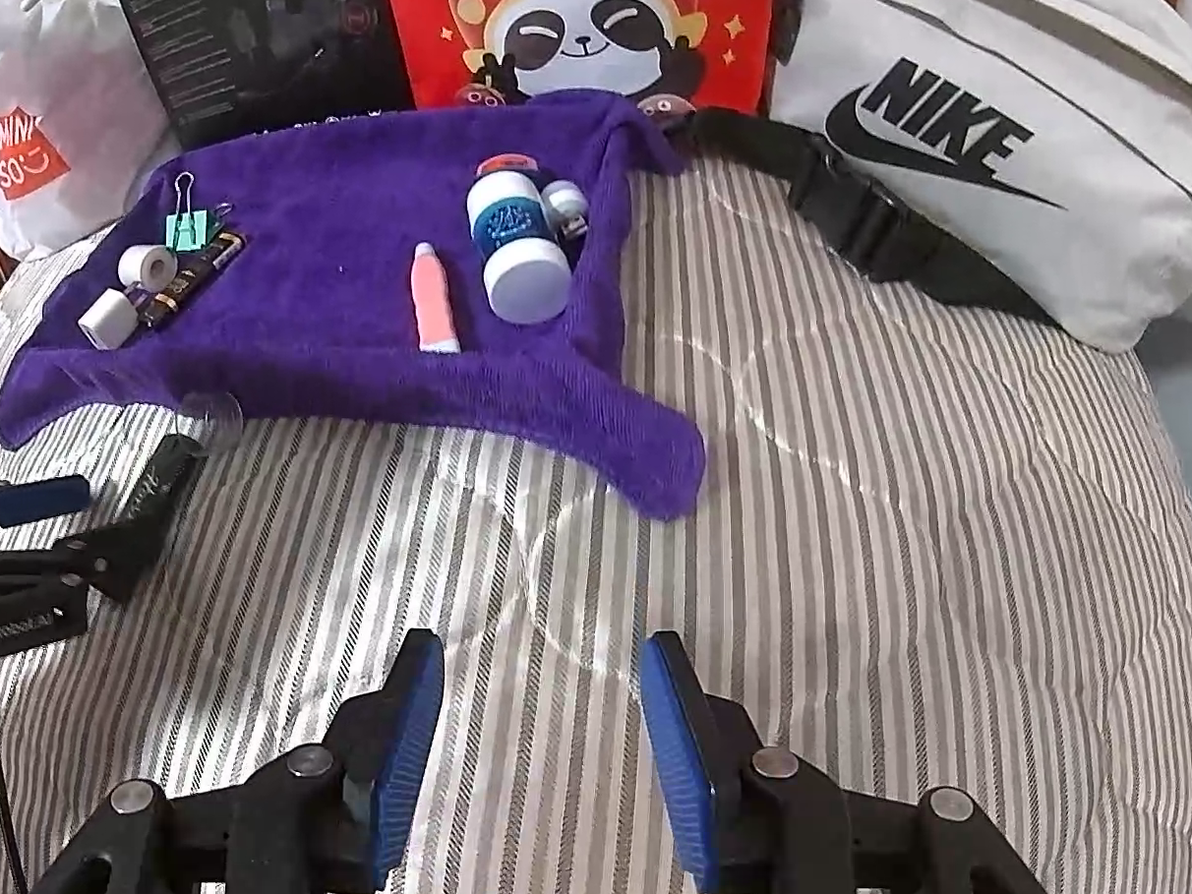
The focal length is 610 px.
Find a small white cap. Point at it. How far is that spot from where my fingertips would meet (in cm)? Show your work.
Where the fingertips would meet: at (548, 658), depth ≈ 12.9 cm
Small white cap: at (527, 275), depth ≈ 22.8 cm
Ahead = object depth - fingertip depth = 22.8 - 12.9 = 9.9 cm
Right of the fingertips ≈ -0.7 cm
Down from the fingertips ≈ -12.2 cm
Straight-line distance = sqrt(ahead^2 + right^2 + down^2) = sqrt(9.9^2 + (-0.7)^2 + (-12.2)^2) = 15.7 cm
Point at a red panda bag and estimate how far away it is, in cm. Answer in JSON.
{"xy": [538, 4], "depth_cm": 26.6}
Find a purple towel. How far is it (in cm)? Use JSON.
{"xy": [309, 324], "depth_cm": 27.0}
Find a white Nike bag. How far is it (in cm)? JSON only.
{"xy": [981, 93], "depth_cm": 19.0}
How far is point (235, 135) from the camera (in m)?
0.367
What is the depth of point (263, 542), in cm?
21.7
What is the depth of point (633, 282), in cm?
26.9
